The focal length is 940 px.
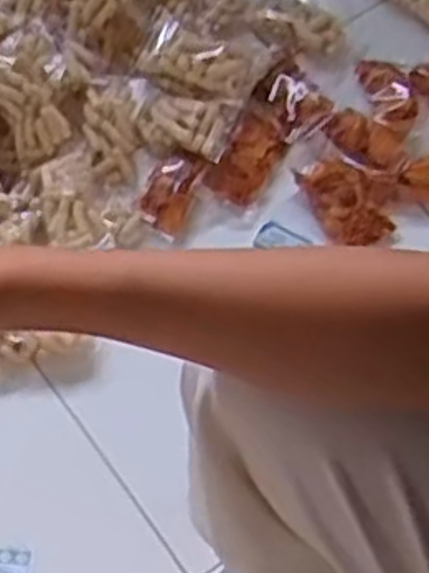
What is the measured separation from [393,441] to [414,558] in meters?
0.066

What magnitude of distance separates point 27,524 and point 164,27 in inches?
19.75

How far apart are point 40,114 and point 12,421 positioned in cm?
29.1

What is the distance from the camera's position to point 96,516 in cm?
80.6

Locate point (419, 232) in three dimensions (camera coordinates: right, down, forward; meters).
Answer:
(0.199, -0.051, 0.923)

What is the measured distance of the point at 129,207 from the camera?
3.055 feet

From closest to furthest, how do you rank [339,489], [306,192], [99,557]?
[339,489]
[99,557]
[306,192]

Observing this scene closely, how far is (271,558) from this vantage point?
488 millimetres

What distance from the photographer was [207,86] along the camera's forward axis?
37.65 inches

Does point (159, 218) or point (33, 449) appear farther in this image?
point (159, 218)

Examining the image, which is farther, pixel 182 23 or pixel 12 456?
pixel 182 23

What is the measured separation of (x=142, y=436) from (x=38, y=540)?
12.7 cm

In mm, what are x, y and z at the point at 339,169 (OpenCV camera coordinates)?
(119, -109, 922)

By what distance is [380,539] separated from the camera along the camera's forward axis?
438 mm

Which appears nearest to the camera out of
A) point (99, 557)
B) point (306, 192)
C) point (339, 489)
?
point (339, 489)

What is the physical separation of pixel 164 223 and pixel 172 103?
0.121 m

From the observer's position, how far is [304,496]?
1.481 feet

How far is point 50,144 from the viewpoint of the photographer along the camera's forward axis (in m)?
0.924

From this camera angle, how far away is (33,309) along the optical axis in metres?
0.384

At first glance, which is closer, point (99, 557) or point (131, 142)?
point (99, 557)

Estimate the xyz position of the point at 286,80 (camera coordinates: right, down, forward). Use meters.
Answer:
(0.073, -0.204, 0.986)

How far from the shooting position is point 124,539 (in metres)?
0.791

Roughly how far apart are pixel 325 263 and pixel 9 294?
130mm
